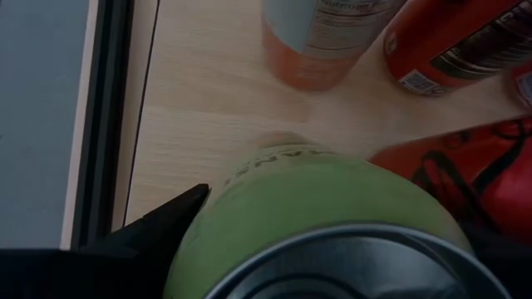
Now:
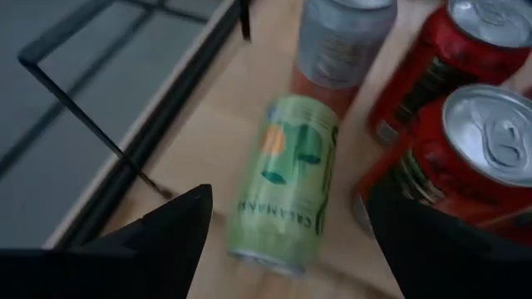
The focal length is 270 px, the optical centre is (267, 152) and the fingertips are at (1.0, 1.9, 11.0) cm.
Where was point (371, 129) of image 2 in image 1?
[393, 77]
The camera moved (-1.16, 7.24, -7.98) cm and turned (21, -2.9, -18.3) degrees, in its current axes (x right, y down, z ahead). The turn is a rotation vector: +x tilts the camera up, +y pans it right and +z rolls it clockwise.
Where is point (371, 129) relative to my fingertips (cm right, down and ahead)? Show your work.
Match in image 1: (393, 77)
Lens distortion: small
With the camera's turn undone = (393, 77) rotated by (-21, 2.9, 18.3) degrees = (411, 222)
Parallax in y = 222 - 129 = 93 px
Pixels from centre = 222 - 152 = 70 px
Depth = (focal length × move down - pixels from centre × move ahead) / parallax = (270 × 7.24 - 70 × (-7.98)) / 93 = (1954.8 - (-558.6)) / 93 = 2513.4 / 93 = 27.0 cm
Right of the camera = (x - centre x) × depth / focal length = (371 - 267) × 27.0 / 270 = 10.4 cm
Down from the camera = (y - centre y) × depth / focal length = (129 - 152) × 27.0 / 270 = -2.3 cm
From the fingertips = (right, down, depth) - fingertips = (10.4, -2.3, 27.0) - (1.0, 1.9, 11.0) = (9.4, -4.2, 16.0) cm
If I closed now, would that point be between the fingertips? no
